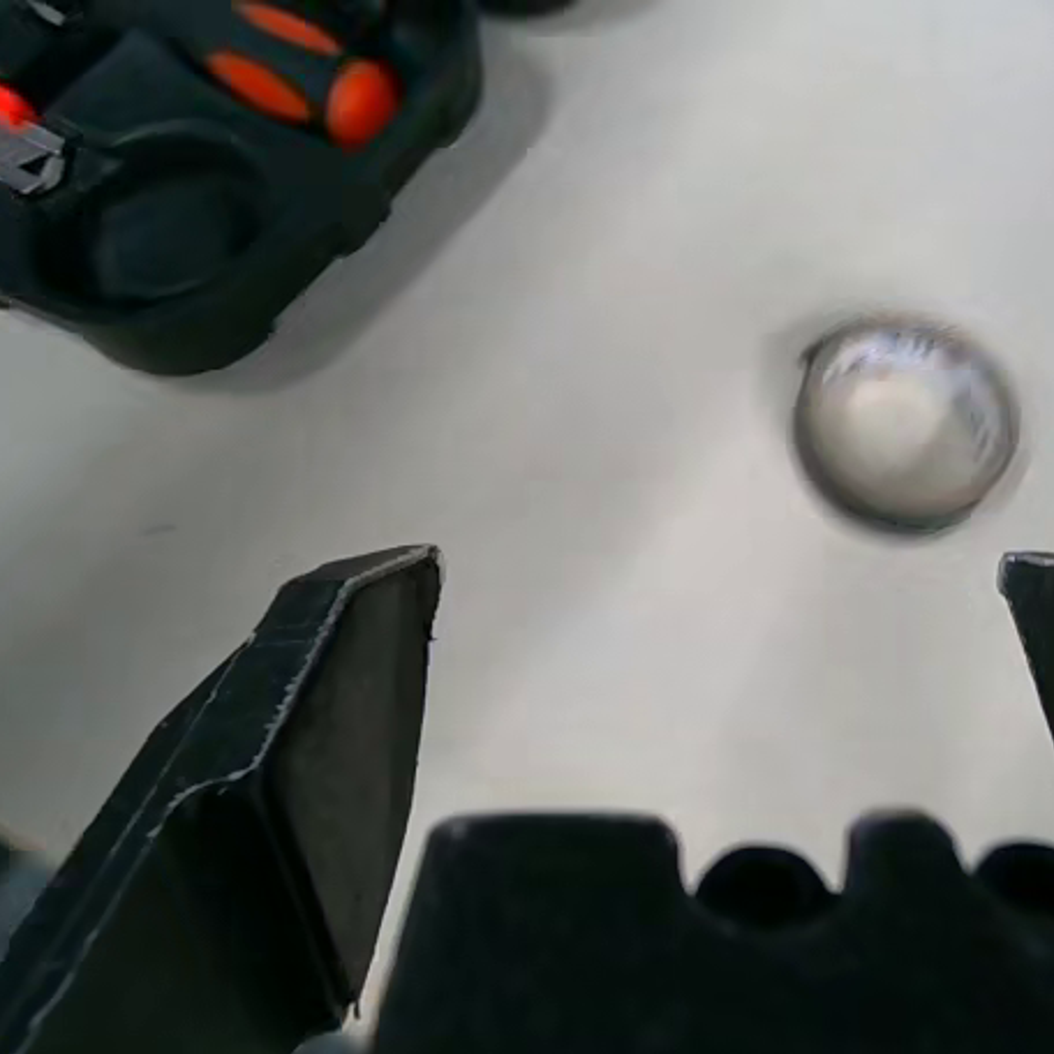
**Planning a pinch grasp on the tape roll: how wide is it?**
2 inches.

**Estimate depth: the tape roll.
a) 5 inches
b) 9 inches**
b

